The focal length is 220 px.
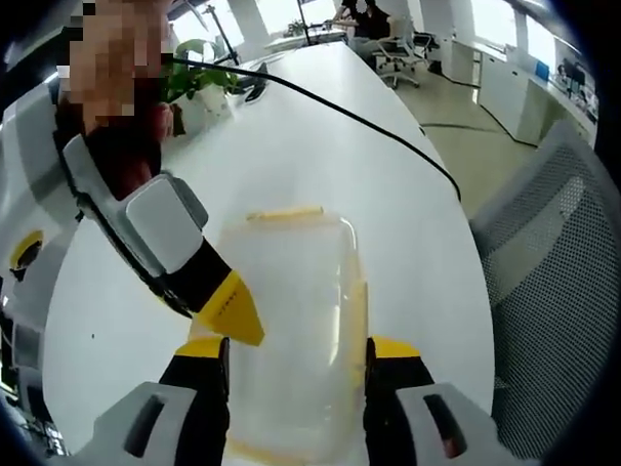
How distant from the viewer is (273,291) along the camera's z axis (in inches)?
8.53

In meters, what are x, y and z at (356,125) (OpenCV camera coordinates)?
(0.084, -0.196, 0.356)

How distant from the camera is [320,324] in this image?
18.9cm

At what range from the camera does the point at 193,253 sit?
0.071 metres

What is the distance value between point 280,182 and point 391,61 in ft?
9.702

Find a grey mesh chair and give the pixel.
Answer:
(548, 246)

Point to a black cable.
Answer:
[375, 127]

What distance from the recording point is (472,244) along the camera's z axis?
0.194 meters

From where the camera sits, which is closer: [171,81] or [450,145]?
[171,81]

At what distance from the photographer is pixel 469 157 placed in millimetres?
1323

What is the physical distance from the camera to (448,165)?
132.5 centimetres

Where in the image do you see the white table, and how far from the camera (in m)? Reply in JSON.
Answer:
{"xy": [323, 143], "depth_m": 0.340}

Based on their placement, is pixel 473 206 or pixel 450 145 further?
pixel 450 145

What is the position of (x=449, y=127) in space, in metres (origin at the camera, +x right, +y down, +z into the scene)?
(1.312, -0.999, 1.557)

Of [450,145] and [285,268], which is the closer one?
[285,268]

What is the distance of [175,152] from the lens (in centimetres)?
49.6

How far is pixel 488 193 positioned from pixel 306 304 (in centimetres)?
160.1

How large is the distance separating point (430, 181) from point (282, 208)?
20.2cm

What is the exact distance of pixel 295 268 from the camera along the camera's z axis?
22.6 centimetres

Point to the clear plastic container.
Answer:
(292, 297)

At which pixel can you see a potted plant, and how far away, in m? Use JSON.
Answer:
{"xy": [195, 77], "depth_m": 0.393}

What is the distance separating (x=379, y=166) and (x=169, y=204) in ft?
0.914
